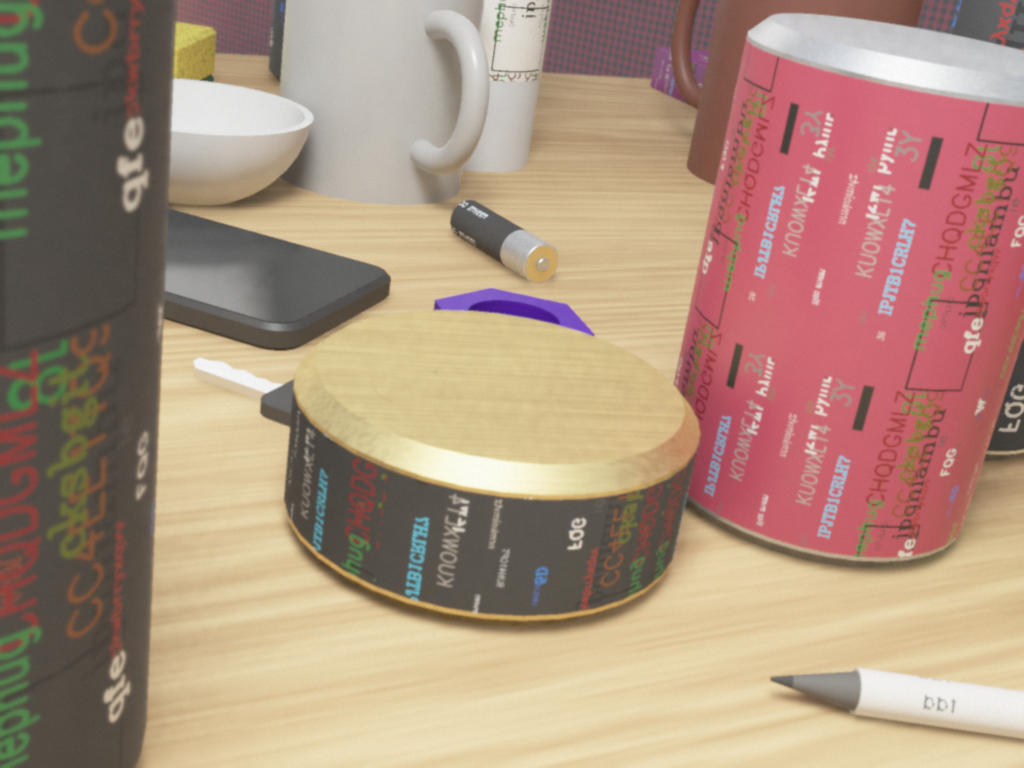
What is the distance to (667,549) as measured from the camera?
262mm

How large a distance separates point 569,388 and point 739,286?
44 millimetres

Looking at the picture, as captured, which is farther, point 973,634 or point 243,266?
point 243,266

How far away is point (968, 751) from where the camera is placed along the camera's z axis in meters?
0.23

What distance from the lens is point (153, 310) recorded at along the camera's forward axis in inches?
6.40

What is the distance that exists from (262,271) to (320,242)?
0.06 metres

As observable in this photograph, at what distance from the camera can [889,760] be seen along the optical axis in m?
0.23

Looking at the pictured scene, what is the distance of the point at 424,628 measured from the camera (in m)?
0.24

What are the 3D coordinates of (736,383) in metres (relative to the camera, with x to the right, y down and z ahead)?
(0.049, 0.000, 0.282)

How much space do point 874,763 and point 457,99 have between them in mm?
339

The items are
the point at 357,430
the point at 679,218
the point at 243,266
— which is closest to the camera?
the point at 357,430

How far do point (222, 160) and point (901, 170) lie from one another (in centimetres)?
25.9

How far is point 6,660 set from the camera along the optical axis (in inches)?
6.02

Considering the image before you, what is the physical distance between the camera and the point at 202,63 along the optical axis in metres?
0.62

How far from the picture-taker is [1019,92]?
0.809 feet

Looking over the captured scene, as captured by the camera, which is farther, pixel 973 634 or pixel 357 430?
pixel 973 634

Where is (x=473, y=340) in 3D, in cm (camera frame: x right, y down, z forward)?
(-0.9, -1.0, 28.7)
